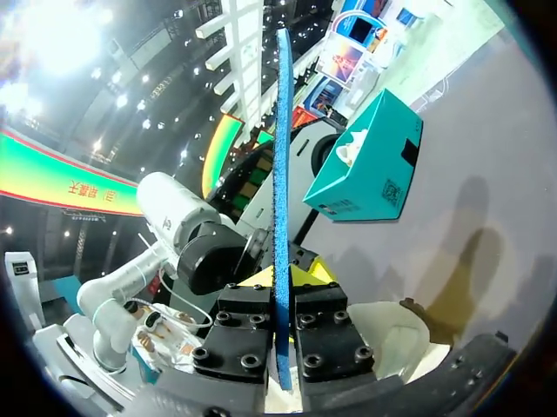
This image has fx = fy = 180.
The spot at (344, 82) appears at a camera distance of 5.95m.
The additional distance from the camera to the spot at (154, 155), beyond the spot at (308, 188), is 2.42m.
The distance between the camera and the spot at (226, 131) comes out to 6.51m.
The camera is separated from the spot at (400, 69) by 3.15m.
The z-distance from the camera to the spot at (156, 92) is 3.87m.
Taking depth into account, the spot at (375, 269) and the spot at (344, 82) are 7.77m apart.
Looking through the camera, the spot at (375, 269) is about 0.29m away.
